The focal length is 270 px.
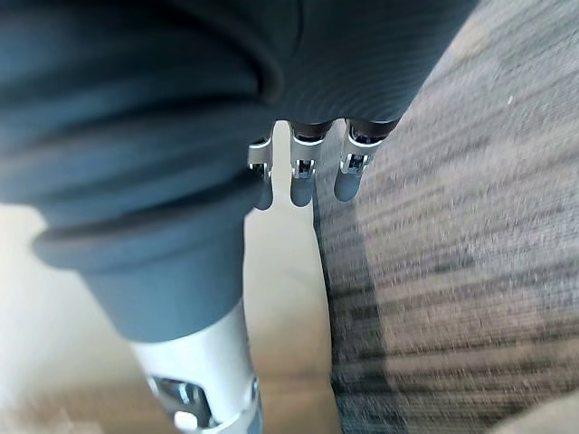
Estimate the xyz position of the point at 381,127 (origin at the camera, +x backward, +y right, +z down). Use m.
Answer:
(-0.112, 0.040, -0.041)

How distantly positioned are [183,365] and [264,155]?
0.105 meters

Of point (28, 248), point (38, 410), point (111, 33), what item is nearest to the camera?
point (111, 33)

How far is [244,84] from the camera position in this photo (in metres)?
0.052

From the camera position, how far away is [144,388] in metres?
0.165

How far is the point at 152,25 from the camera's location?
0.038 meters

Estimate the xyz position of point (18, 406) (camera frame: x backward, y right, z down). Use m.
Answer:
(-0.147, -0.146, 0.099)

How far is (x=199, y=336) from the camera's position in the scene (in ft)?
0.200

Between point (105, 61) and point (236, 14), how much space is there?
21mm

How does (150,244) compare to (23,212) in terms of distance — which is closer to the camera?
(150,244)

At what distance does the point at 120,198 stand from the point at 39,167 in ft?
0.038

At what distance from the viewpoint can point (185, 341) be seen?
6.0 centimetres

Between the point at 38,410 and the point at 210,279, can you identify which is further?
the point at 38,410

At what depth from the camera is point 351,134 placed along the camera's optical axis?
12.5 cm

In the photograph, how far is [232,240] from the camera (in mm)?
60

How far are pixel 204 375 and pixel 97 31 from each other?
0.068 meters

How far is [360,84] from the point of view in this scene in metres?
0.071

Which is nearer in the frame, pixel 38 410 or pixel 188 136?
pixel 188 136

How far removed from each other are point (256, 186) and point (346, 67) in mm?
35

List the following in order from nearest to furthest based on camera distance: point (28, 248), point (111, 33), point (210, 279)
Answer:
point (111, 33)
point (210, 279)
point (28, 248)

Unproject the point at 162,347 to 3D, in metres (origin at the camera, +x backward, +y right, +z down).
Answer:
(-0.060, -0.026, 0.026)

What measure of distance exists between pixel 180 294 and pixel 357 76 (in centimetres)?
6.5

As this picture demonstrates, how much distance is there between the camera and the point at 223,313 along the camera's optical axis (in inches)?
2.50
